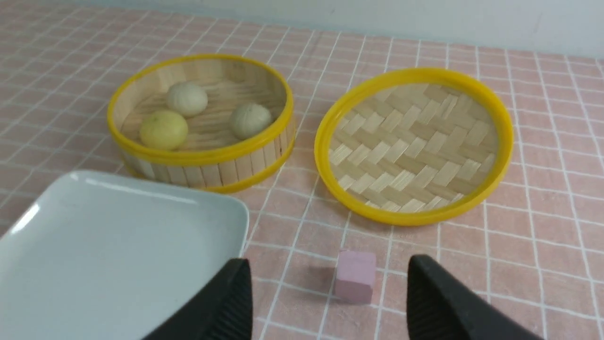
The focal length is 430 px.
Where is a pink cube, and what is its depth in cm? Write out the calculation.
Location: (355, 270)
Edge pixels: (352, 302), (358, 252)
Apparent span = sqrt((358 - 352)^2 + (302 - 252)^2) = 50 px
Physical span: about 4.7 cm
Depth = focal length * physical span / apparent span = 430 * 4.7 / 50 = 40.4 cm
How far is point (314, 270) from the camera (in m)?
0.43
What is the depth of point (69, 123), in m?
0.60
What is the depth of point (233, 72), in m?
0.62
